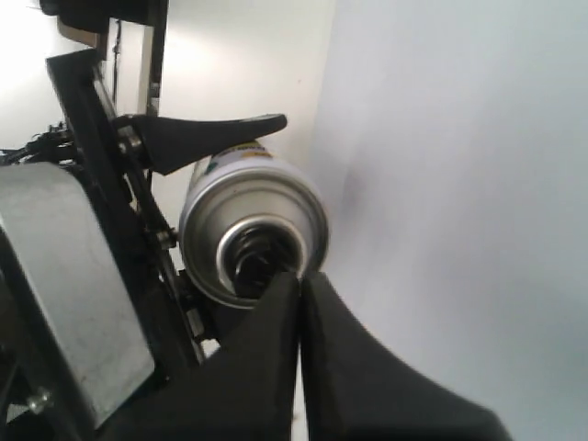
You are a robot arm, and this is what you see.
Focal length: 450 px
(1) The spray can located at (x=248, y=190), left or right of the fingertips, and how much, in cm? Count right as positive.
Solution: -1.7
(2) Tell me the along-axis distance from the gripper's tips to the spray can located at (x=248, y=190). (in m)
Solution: 0.054
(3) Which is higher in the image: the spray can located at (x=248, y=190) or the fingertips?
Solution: the spray can located at (x=248, y=190)
